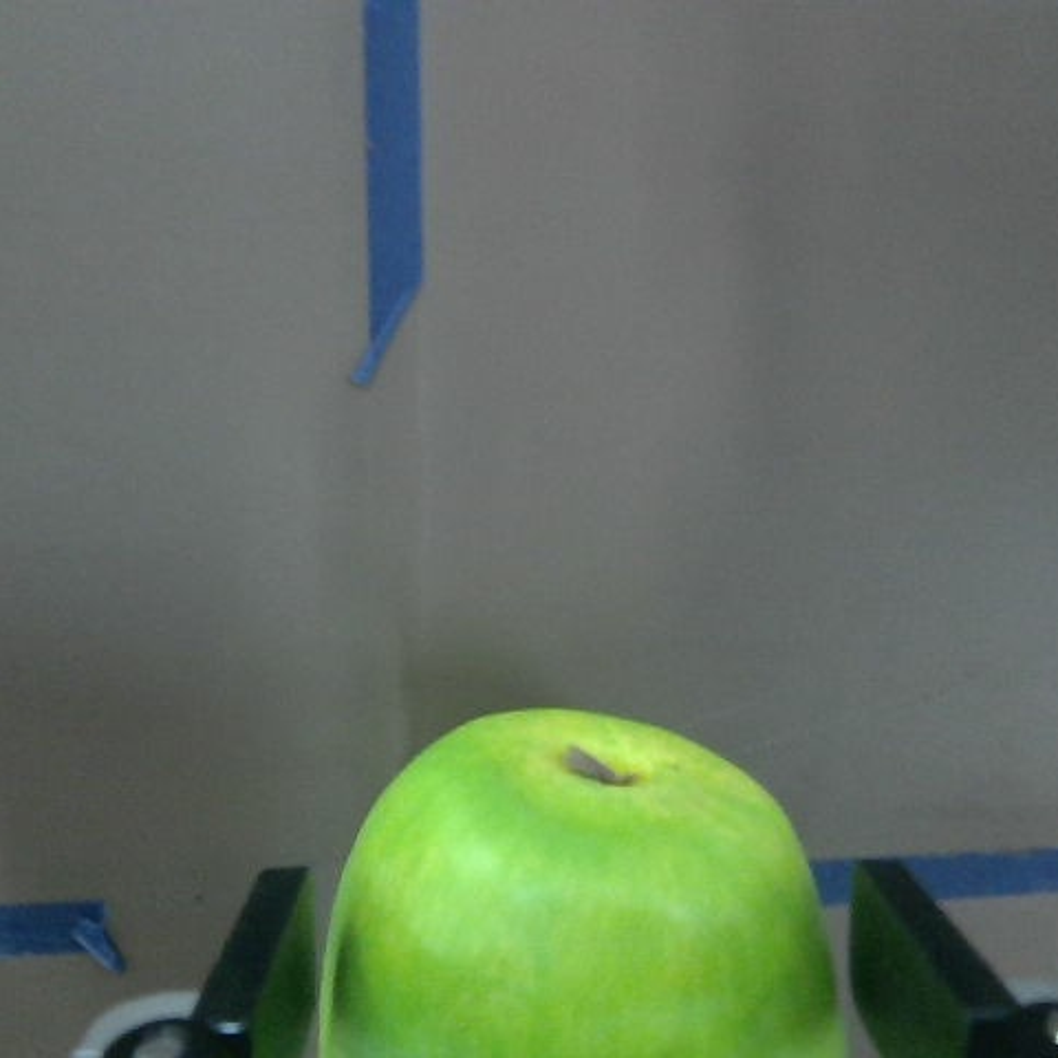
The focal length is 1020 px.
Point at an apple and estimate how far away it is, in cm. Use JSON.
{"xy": [571, 887], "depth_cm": 14.8}
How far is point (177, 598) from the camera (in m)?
0.189
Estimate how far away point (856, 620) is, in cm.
20.4
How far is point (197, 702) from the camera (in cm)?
19.2
